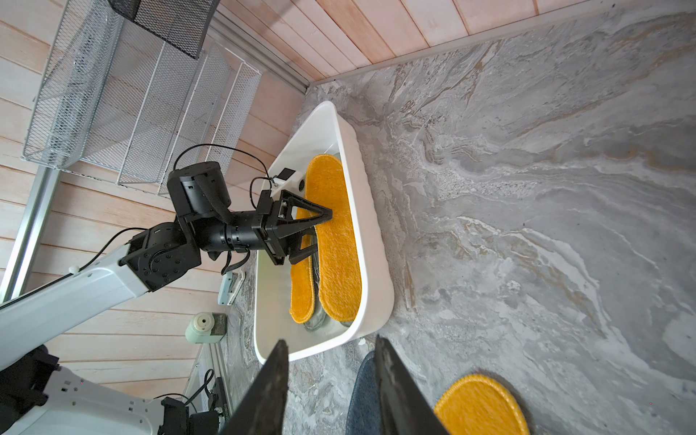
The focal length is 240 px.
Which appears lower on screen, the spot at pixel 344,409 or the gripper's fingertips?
The spot at pixel 344,409

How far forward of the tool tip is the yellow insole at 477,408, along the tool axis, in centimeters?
4.9 cm

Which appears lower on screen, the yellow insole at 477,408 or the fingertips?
The yellow insole at 477,408

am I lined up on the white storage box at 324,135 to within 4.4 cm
Yes

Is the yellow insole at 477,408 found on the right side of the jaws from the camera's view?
Yes

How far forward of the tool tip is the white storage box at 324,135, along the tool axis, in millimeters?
401 mm

